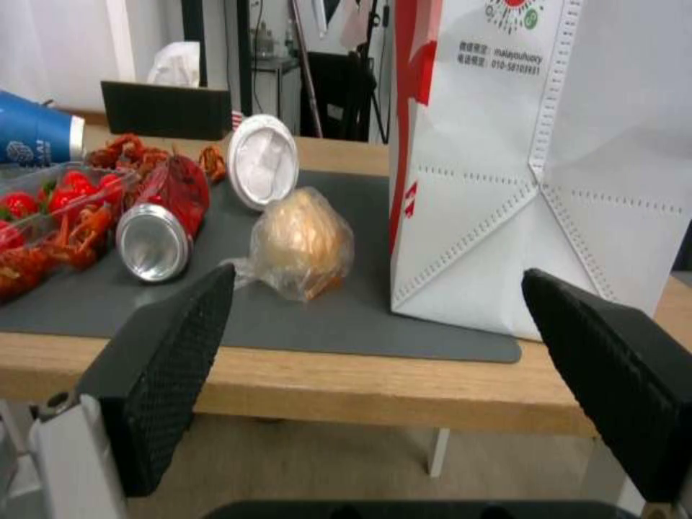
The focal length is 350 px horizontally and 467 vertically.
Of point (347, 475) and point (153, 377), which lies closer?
point (153, 377)

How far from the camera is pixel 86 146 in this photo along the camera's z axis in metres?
0.646

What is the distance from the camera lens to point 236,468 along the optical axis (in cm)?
110.8

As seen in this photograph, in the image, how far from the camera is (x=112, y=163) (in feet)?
1.732

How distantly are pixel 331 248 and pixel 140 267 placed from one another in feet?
0.539

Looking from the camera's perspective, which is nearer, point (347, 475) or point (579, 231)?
point (579, 231)

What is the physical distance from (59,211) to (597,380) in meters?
0.416

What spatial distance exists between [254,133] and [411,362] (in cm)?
28.5

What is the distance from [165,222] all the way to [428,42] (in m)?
0.231

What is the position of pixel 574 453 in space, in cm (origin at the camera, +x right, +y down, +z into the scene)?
(82.9, 51.4, 125.6)

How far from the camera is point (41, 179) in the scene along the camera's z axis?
41.1cm

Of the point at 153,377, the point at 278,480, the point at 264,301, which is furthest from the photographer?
the point at 278,480

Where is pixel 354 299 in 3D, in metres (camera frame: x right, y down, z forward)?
(0.007, 0.024, 0.316)

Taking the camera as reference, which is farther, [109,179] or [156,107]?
[156,107]

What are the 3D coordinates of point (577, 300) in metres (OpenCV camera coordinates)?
(0.063, 0.008, 0.095)

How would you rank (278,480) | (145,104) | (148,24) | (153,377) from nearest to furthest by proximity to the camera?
1. (153,377)
2. (145,104)
3. (148,24)
4. (278,480)

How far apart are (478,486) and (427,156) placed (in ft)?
3.690

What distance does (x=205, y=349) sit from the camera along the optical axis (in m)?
0.099

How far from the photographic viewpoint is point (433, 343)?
0.275 metres

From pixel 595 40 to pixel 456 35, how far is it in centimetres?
8.8

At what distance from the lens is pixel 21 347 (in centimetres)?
24.3

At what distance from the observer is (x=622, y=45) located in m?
0.218

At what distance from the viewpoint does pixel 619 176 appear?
0.238 m
